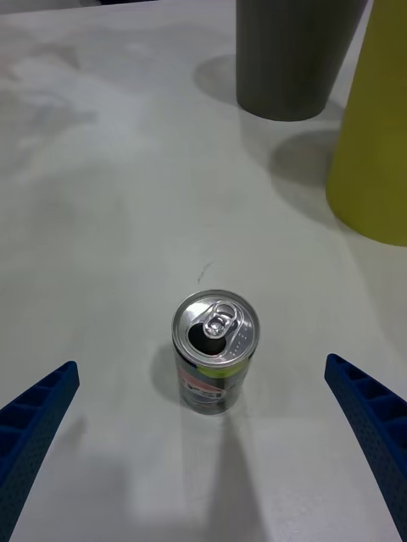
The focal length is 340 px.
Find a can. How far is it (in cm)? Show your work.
Pixel: (214, 343)
Opposite edges: (175, 351), (253, 351)
Size in the image = 253 − 175 = 78 px
Real size ≈ 4.4 cm
Depth = focal length × real size ÷ size in the image = 340 × 4.4 ÷ 78 = 19.2 cm
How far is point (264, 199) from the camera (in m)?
0.414
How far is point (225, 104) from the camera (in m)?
0.555
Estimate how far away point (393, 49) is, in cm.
25.2
